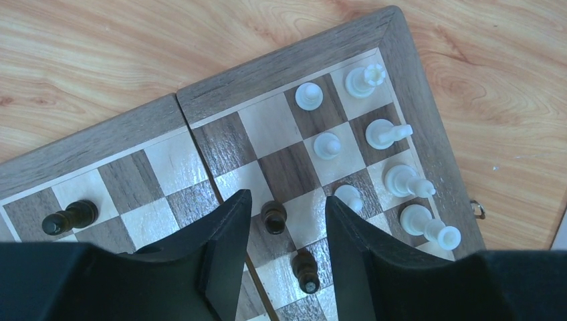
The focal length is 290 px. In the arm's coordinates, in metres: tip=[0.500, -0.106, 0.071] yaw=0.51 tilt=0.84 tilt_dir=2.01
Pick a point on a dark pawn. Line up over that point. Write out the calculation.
Dark pawn: pixel (273, 217)
Going straight down, the gripper lands at: (284, 192)
Error right in the image ≈ -0.008 m
Error up in the image ≈ -0.009 m
Image right, in the arm's axes = (cos(yaw), sin(yaw)) = (cos(0.51), sin(0.51)) = (0.873, 0.488)
Image up, in the arm's axes = (-sin(yaw), cos(yaw)) = (-0.488, 0.873)
Move = error right × image right + error up × image up = -0.008 × (0.873, 0.488) + (-0.009) × (-0.488, 0.873) = (-0.003, -0.012) m
New position = tip + move = (0.500, -0.106) + (-0.003, -0.012) = (0.497, -0.118) m
Length of the move = √((-0.003)² + (-0.012)²) = 0.012 m
Lined up before moving (within 0.02 m)? 0.012 < 0.02, so yes
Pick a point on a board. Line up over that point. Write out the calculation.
Board: pixel (264, 70)
Going straight down, the gripper lands at: (284, 192)
Error right in the image ≈ -0.014 m
Error up in the image ≈ 0.072 m
Image right, in the arm's axes = (cos(yaw), sin(yaw)) = (cos(0.51), sin(0.51)) = (0.873, 0.488)
Image up, in the arm's axes = (-sin(yaw), cos(yaw)) = (-0.488, 0.873)
Move = error right × image right + error up × image up = -0.014 × (0.873, 0.488) + 0.072 × (-0.488, 0.873) = (-0.047, 0.056) m
New position = tip + move = (0.500, -0.106) + (-0.047, 0.056) = (0.453, -0.050) m
Length of the move = √((-0.047)² + 0.056²) = 0.073 m
Lined up before moving (within 0.02 m)? 0.073 ≥ 0.02, so no
